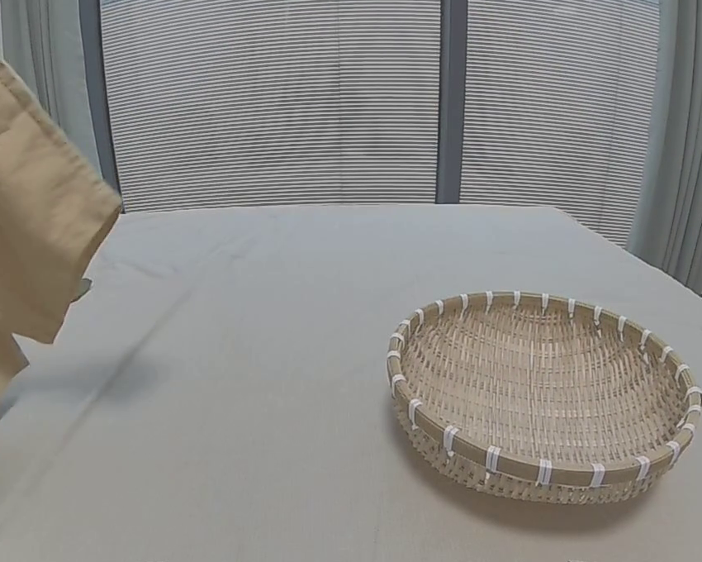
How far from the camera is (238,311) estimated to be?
631mm

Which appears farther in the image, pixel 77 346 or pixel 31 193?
pixel 77 346

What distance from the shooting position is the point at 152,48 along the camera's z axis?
63.04 inches

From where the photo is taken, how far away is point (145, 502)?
29.3 centimetres

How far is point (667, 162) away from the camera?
1.396m

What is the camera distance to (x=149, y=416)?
1.317 ft

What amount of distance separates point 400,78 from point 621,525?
167.0 centimetres

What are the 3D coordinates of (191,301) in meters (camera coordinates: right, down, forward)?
(-0.258, 0.028, 0.673)

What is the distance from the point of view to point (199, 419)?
0.395 meters

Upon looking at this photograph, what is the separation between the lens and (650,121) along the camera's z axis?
140.9 cm

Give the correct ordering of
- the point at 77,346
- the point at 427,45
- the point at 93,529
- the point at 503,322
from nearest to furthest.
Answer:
the point at 93,529, the point at 503,322, the point at 77,346, the point at 427,45

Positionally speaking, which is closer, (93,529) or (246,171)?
(93,529)

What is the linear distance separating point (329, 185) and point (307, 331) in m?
1.270

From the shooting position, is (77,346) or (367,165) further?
(367,165)

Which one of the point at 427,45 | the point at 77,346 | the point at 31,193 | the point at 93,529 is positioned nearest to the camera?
the point at 93,529

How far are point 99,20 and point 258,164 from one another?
95.8 cm

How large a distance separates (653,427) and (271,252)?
768 mm

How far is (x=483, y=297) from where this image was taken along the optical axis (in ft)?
1.487

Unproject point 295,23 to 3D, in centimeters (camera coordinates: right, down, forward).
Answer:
(-21.5, -99.3, 155.6)

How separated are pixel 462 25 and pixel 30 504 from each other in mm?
1754

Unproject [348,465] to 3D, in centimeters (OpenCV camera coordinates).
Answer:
(-0.2, 15.0, 33.0)

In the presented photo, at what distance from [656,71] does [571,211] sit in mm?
649

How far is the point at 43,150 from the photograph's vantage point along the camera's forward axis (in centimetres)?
31.8
